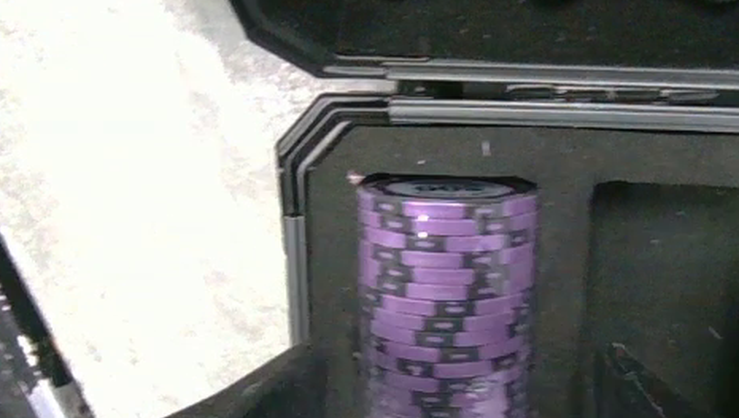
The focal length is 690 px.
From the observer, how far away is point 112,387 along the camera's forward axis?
0.812ft

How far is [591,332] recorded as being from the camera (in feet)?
0.547

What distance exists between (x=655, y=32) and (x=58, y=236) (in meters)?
0.195

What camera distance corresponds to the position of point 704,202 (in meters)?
0.155

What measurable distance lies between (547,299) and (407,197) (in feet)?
0.131

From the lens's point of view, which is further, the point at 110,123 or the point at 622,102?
the point at 110,123

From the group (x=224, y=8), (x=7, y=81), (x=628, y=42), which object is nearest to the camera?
(x=628, y=42)

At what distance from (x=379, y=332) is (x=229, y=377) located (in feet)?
0.342

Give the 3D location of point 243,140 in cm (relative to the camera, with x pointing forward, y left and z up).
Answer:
(21.8, 3.6, 2.0)

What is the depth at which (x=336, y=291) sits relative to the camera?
0.534 ft

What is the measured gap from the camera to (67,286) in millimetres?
244

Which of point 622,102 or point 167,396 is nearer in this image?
point 622,102

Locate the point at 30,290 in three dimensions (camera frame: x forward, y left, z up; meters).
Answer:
(0.248, 0.111, -0.028)

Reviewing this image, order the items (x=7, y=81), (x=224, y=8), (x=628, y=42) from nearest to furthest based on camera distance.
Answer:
(x=628, y=42), (x=224, y=8), (x=7, y=81)

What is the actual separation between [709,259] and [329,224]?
91 mm

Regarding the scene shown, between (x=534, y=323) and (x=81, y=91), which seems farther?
(x=81, y=91)

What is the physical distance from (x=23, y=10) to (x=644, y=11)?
0.183 m

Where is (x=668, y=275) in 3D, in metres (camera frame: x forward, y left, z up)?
(0.160, -0.073, -0.016)

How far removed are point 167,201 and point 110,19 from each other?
55 mm

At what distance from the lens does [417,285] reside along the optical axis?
139 millimetres

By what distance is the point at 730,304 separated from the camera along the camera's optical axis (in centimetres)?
15.7

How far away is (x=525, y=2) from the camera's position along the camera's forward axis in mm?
141

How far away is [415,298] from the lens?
140 millimetres
